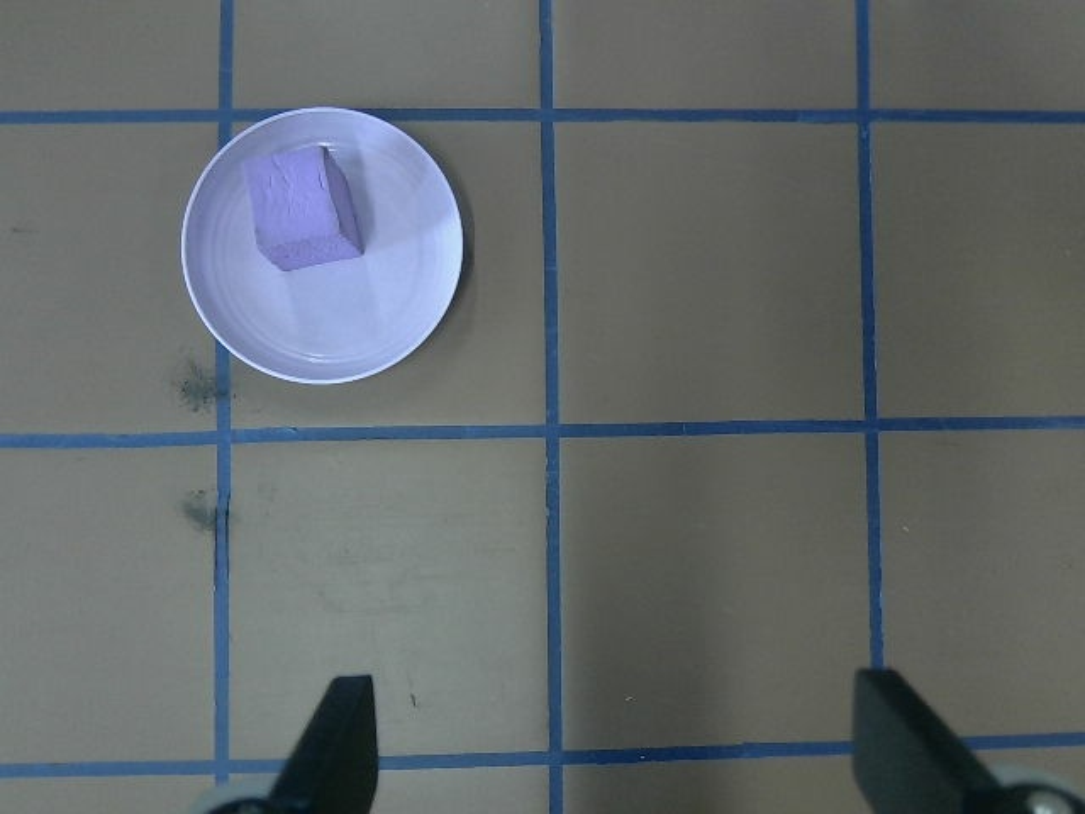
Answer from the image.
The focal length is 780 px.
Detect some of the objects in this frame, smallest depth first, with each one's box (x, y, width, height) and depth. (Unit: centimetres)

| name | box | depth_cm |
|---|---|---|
| purple cube | [244, 146, 117, 125] | 52.1 |
| white plate | [181, 109, 282, 274] | 57.7 |

